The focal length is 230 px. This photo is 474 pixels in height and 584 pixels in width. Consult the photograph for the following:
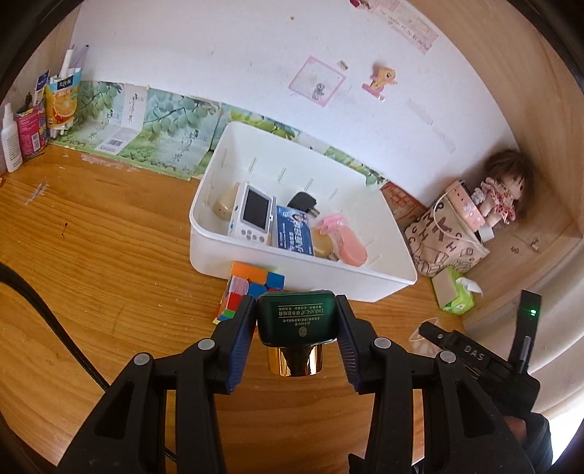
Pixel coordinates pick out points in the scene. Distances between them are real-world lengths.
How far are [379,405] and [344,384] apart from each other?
236 mm

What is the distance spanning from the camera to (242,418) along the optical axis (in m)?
0.168

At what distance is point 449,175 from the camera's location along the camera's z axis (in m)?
0.430

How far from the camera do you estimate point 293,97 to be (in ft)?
1.048

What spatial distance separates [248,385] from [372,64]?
0.480 metres

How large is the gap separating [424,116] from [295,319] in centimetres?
44.5

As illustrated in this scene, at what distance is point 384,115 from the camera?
33.9 centimetres

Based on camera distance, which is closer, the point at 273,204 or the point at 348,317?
the point at 348,317

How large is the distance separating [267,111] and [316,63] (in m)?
0.120

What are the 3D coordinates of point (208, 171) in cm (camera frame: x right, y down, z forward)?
(-9.3, -8.0, 22.8)

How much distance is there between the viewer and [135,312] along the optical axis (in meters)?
0.180

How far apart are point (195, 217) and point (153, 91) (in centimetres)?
31.0

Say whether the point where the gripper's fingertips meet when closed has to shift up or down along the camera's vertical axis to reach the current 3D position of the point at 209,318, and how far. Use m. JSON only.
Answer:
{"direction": "down", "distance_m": 0.044}

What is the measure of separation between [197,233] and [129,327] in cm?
12.3

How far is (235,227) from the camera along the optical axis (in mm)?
257

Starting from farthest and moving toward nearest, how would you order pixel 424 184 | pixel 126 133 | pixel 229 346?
pixel 424 184 → pixel 126 133 → pixel 229 346

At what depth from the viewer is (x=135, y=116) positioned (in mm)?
303

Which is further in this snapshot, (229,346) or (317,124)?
(317,124)

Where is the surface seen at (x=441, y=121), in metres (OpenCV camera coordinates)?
(0.302, -0.248, 0.328)

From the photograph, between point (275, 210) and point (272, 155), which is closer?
point (275, 210)

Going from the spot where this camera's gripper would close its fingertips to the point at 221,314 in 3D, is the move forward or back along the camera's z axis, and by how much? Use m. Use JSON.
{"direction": "forward", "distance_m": 0.053}

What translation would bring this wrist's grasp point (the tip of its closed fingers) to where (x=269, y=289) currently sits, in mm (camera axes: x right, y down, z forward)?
(-21, 9, 80)

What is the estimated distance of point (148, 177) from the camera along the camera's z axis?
28.4 centimetres

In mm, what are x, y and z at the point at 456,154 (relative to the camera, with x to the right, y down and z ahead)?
(375, -206, 382)

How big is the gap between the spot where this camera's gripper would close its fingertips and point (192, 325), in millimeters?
137

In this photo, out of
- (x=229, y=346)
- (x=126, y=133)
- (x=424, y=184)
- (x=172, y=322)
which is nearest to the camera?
(x=229, y=346)

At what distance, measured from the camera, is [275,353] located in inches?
3.83
